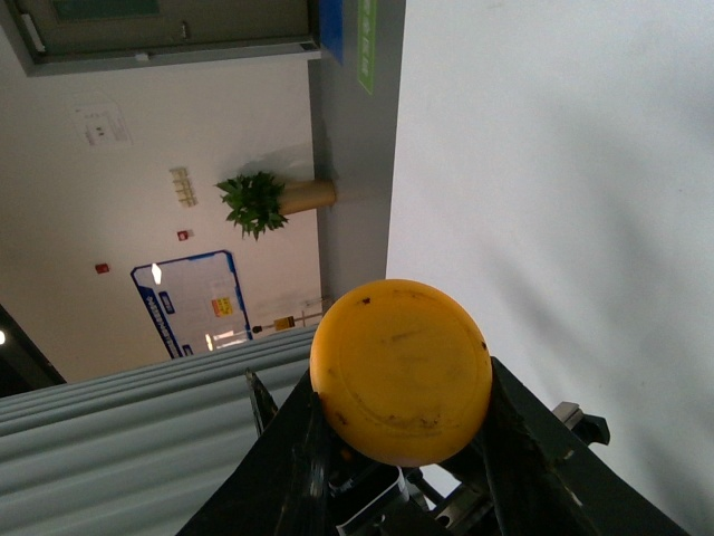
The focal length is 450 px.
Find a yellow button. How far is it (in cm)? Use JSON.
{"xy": [399, 362], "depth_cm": 8.1}
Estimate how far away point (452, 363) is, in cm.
8.3
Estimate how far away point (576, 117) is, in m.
0.22
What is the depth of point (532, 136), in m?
0.26
